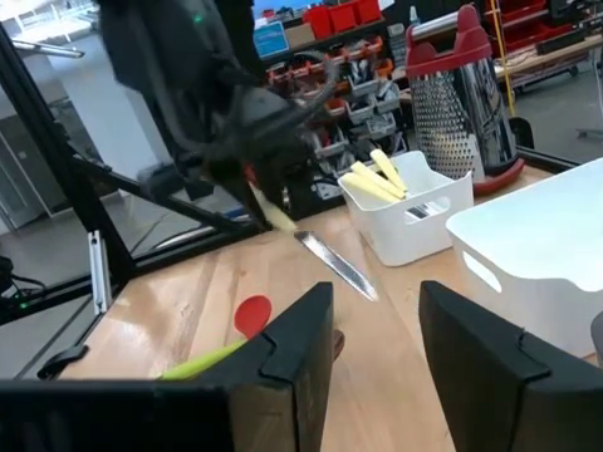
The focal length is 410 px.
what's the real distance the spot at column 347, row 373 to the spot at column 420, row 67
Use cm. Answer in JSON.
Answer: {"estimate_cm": 44.5}
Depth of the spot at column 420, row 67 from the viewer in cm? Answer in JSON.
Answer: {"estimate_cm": 58.1}
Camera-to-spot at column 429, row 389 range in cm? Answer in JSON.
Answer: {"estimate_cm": 30.8}
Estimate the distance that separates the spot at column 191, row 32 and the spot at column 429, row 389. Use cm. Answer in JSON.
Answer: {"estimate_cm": 30.0}
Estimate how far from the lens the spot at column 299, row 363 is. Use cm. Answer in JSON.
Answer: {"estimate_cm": 6.3}
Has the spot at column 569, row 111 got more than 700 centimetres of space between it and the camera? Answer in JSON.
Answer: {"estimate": false}
